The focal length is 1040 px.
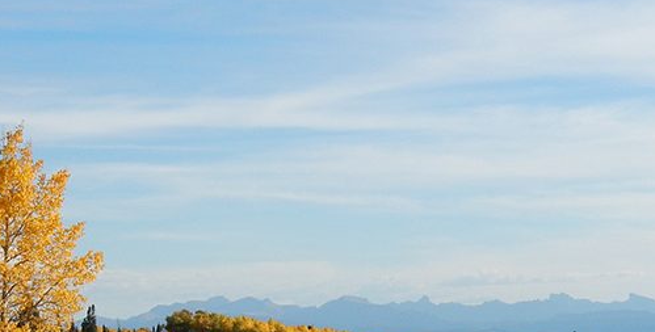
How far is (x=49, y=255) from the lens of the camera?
3453 centimetres

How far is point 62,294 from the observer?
34.1 metres

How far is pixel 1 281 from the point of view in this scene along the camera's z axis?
34.4 m

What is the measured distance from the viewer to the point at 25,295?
3426 centimetres

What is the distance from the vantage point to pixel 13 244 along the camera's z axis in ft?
114

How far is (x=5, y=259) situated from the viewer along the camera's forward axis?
34526mm

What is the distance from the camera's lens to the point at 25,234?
3462 cm
